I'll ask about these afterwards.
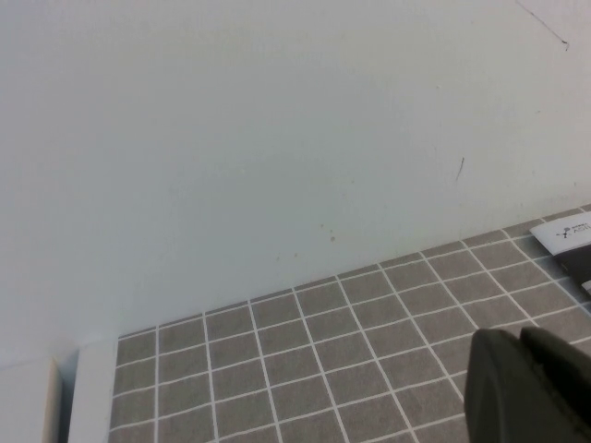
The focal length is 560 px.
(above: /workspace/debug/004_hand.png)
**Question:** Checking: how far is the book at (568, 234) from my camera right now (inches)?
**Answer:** From where the picture was taken, the book at (568, 234) is about 25.3 in away.

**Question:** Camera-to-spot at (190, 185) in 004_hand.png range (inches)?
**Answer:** The spot at (190, 185) in 004_hand.png sits 21.3 in from the camera.

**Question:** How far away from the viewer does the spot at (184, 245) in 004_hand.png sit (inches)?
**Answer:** The image puts the spot at (184, 245) in 004_hand.png at a depth of 22.7 in.

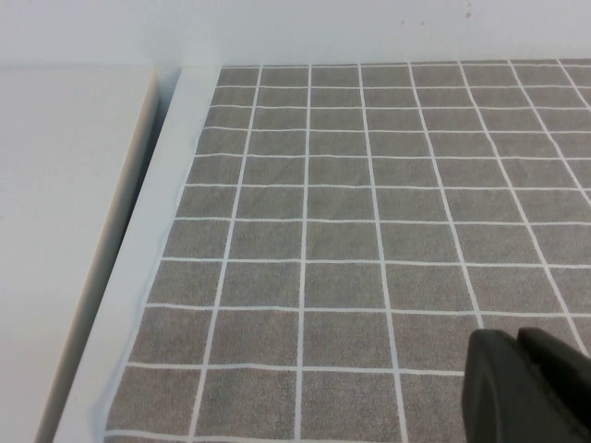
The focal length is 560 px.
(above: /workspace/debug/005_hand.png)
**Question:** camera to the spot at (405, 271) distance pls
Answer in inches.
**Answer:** Relative to the camera, the spot at (405, 271) sits at a depth of 13.9 in.

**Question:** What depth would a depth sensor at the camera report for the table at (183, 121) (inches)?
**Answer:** From where the picture was taken, the table at (183, 121) is about 20.0 in away.

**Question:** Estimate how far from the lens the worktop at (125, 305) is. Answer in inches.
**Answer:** The range from the camera to the worktop at (125, 305) is 13.2 in.

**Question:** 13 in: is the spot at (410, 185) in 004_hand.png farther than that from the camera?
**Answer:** yes

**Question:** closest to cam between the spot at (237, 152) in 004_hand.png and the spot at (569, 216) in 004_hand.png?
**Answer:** Between the spot at (569, 216) in 004_hand.png and the spot at (237, 152) in 004_hand.png, the nearer to the camera turns out to be the spot at (237, 152) in 004_hand.png.

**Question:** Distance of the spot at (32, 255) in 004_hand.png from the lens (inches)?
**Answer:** From where the picture was taken, the spot at (32, 255) in 004_hand.png is about 21.2 in away.

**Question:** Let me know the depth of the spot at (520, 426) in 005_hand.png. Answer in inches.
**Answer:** In camera coordinates, the spot at (520, 426) in 005_hand.png has a depth of 3.0 in.

